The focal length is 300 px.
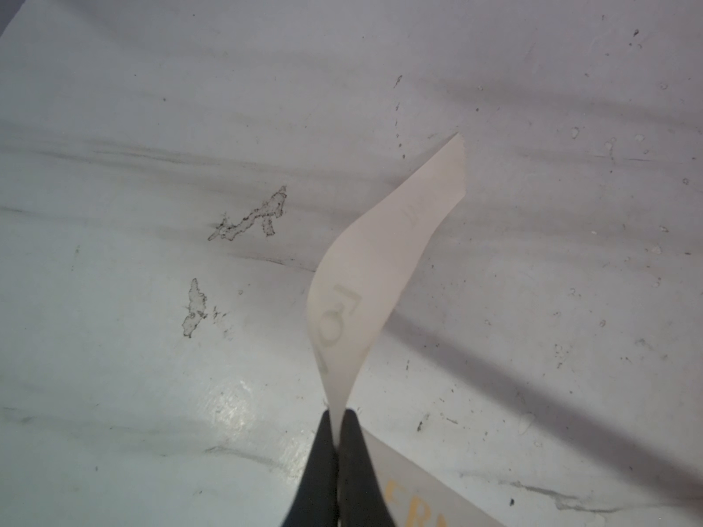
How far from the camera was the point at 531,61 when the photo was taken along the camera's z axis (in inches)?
6.33

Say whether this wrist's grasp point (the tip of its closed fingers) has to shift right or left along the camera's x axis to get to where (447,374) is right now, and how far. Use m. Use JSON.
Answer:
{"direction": "right", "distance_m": 0.052}

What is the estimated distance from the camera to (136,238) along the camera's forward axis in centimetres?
15.3

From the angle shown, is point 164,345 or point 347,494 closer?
point 347,494

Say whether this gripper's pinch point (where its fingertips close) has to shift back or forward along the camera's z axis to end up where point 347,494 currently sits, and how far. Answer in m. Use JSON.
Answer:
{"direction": "back", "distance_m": 0.031}

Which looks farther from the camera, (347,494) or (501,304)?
(501,304)

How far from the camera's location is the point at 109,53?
157 millimetres

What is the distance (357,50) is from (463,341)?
0.507 feet

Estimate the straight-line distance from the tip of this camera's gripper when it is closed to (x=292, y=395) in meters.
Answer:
0.06

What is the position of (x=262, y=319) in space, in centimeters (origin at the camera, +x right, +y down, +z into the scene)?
(-4.6, 2.7, 15.3)

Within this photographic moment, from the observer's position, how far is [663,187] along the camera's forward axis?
0.16 m

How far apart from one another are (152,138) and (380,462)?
19.1 cm

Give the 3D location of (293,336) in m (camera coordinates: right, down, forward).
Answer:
(-0.030, 0.035, 0.153)

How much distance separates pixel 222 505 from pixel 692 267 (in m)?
0.26

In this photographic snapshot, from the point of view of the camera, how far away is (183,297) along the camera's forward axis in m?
0.15

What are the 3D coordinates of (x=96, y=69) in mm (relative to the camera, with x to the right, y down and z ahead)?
(-140, -99, 156)

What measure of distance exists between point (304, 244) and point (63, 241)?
128 millimetres

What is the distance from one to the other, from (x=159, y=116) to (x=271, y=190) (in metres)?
0.07

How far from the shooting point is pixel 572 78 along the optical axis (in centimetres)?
16.1

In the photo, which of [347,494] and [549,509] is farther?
[549,509]

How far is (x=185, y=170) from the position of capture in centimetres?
15.5

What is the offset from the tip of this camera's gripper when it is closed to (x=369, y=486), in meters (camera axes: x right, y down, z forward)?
(0.008, -0.004, -0.029)

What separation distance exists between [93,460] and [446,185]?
0.737ft

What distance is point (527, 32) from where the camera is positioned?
161 mm

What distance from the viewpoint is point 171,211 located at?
154 mm
